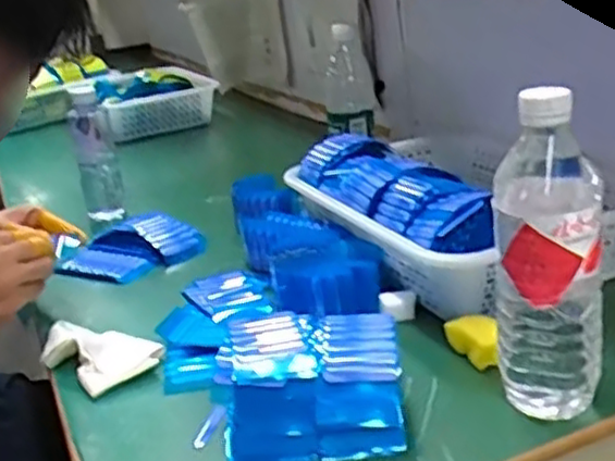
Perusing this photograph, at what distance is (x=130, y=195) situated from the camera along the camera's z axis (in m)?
1.148

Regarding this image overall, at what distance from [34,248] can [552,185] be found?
1.400 ft

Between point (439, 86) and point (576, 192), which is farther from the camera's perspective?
point (439, 86)

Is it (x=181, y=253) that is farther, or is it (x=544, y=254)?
(x=181, y=253)

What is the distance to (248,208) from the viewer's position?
3.111ft

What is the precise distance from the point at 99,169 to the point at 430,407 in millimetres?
674

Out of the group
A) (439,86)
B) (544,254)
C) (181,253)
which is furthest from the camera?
(439,86)

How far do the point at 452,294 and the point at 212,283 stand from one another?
0.902ft

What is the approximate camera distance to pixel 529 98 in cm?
50.1

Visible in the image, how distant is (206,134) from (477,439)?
123.5 cm

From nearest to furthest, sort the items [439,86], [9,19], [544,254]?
[544,254] → [9,19] → [439,86]

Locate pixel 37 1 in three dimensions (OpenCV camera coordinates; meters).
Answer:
(-0.211, -0.179, 0.592)

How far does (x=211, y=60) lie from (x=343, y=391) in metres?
1.314

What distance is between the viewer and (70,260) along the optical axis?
0.932 meters

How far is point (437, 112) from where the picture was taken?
117.7 centimetres

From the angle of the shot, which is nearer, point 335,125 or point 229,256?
point 335,125

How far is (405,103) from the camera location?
3.978ft

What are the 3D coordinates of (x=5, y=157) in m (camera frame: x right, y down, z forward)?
(-0.690, -0.168, 1.737)

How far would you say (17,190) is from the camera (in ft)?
6.242

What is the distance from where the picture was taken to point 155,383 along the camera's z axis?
0.646 metres

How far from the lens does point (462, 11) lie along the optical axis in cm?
109.7

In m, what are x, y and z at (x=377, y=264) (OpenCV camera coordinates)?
(0.066, 0.032, 0.727)

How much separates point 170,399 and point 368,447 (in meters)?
0.181
